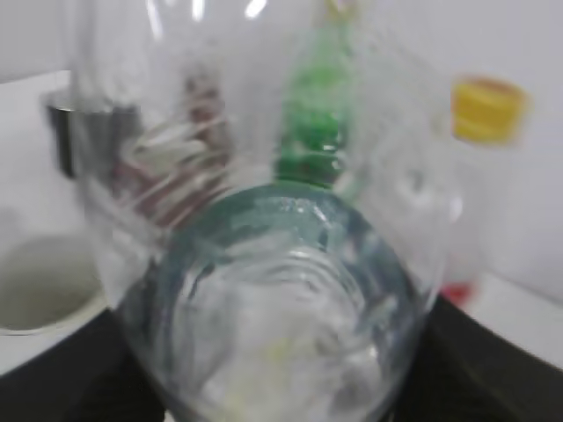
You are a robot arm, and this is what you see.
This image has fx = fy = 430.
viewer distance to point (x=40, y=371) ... 2.7 in
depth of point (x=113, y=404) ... 2.5 in
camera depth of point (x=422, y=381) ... 3.0 in
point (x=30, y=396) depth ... 2.4 in
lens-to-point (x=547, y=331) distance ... 13.5 in
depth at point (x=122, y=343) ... 3.0 in
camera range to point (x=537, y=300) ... 14.6 in
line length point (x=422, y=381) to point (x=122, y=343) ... 2.1 in
